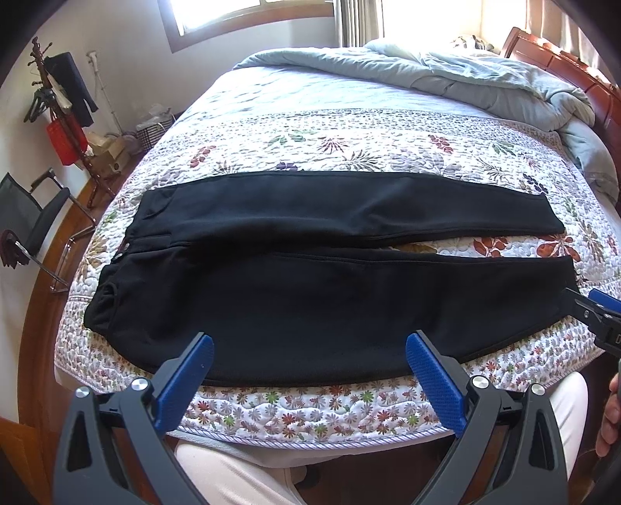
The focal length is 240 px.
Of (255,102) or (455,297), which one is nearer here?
(455,297)

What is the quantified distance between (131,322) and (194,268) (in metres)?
0.13

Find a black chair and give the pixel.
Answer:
(31, 222)

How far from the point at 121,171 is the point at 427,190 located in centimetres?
240.6

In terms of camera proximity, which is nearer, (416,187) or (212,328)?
(212,328)

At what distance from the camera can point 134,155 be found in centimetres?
168.6

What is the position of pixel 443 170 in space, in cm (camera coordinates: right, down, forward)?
(26.9, -19.2, 40.3)

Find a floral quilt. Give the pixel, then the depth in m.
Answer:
(349, 152), 0.462 m

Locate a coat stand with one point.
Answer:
[58,109]

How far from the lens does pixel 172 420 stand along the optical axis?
63 millimetres

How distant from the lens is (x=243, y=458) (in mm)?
200

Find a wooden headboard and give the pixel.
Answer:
[543,54]

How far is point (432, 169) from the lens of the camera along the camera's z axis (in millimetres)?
405

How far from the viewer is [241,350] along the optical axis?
0.26 m

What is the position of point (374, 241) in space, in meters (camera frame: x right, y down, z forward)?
(0.087, -0.032, 0.316)

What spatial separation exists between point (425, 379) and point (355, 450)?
188 mm

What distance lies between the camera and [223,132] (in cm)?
59.1

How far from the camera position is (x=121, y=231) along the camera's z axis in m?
0.40

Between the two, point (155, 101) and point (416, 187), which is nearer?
point (416, 187)

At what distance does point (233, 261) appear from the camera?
0.32m

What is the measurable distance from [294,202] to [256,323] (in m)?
0.20

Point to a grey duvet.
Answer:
(446, 74)
